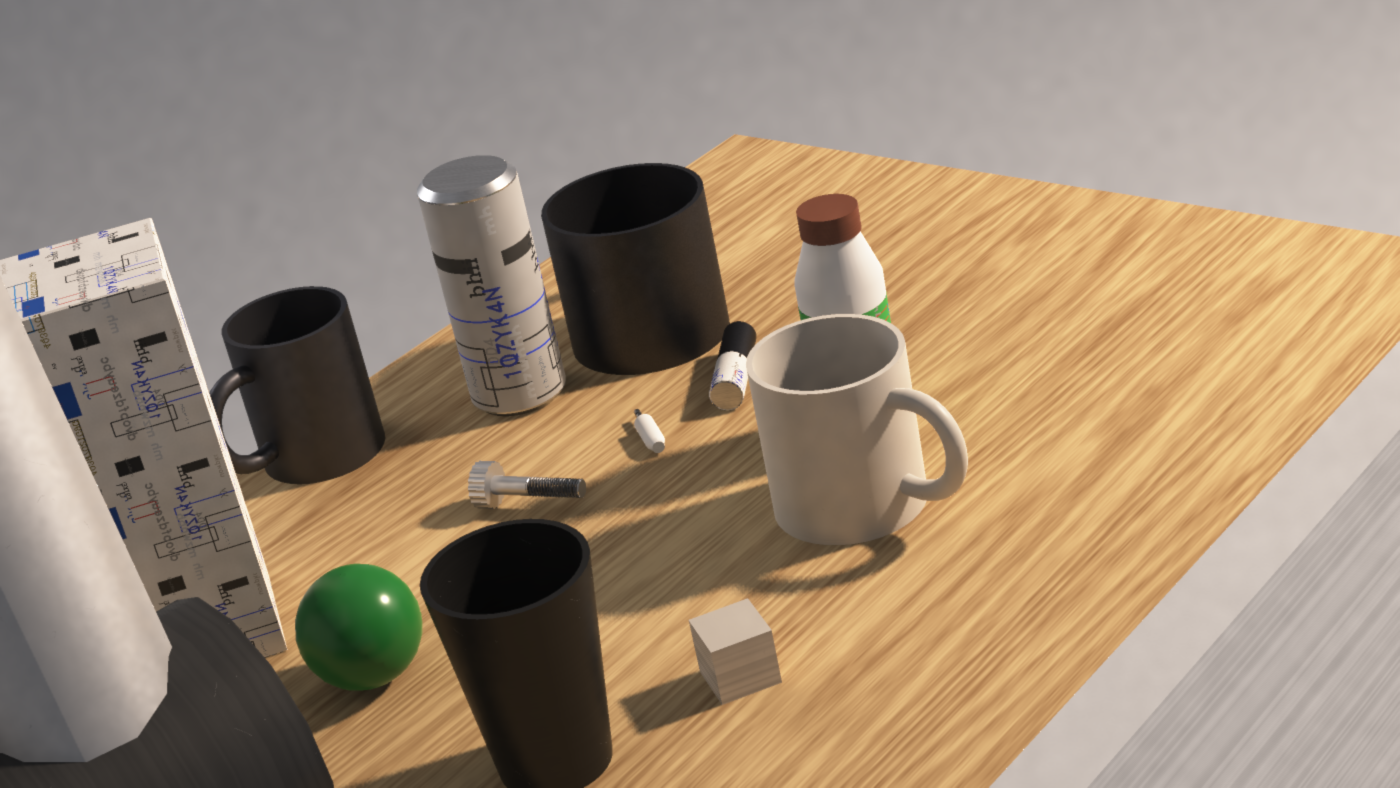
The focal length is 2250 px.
Question: Could you work out the distance between the can at [492, 284] and the mug at [847, 433]? [centimetres] Round it. Answer in JSON.
Answer: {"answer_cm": 24}

Question: Tell me whether the point at [1136, 591] is closer to the camera than the can at [492, 284]. Answer in JSON.
Answer: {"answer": true}

Question: For this image, is the camera closer to the point at [649, 301] or not, when compared with the mug at [847, 433]? Answer in JSON.
Answer: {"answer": false}

Question: Let me know the depth of the bolt at [498, 485]. [centimetres] Round it. Answer in JSON.
Answer: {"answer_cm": 112}

Question: Say the depth of the point at [931, 349]. [centimetres] Round it. Answer in JSON.
Answer: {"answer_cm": 120}

